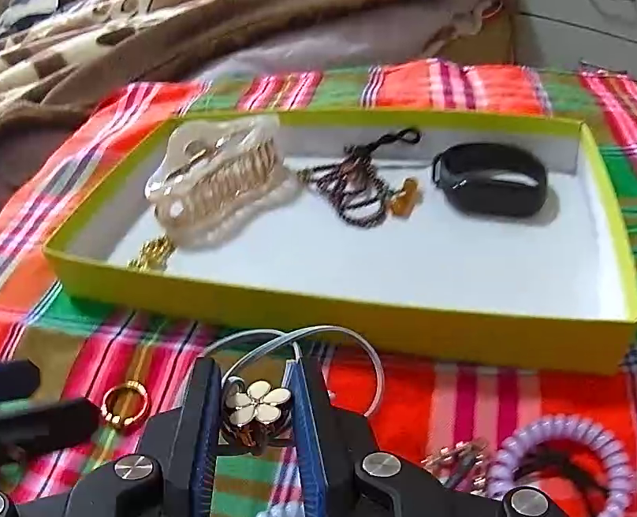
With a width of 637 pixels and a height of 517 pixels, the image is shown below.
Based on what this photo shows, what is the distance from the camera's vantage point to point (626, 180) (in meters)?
0.259

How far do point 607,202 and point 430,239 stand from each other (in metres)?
0.093

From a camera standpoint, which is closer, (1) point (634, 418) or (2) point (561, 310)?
(1) point (634, 418)

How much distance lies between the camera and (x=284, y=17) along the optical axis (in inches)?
23.66

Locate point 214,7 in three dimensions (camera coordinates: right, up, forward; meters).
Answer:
(-0.136, 0.353, 0.605)

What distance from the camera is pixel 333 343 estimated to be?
0.199 m

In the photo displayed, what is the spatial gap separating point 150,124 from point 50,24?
112.4 centimetres

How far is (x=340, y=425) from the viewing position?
9.3 cm

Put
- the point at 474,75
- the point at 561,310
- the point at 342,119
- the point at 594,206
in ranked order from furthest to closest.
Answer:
the point at 474,75 → the point at 342,119 → the point at 594,206 → the point at 561,310

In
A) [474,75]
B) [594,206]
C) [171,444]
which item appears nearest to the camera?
[171,444]

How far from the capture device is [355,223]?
0.254m

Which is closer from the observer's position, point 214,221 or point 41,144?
point 214,221

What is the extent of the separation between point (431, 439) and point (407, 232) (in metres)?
0.112

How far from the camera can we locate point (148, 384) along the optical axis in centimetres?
19.8

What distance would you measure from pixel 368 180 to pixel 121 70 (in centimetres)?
43.3

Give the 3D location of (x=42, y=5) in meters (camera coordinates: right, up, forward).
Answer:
(-1.305, 1.247, 1.849)

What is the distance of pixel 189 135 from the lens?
276 millimetres

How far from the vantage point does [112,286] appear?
0.724ft

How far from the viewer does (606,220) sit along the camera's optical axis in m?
0.202

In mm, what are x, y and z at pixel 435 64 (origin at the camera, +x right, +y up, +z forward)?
(103, 162, 380)

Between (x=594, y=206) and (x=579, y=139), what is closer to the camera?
(x=594, y=206)

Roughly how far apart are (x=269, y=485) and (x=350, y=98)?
28.0 centimetres

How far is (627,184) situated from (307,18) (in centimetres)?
49.5
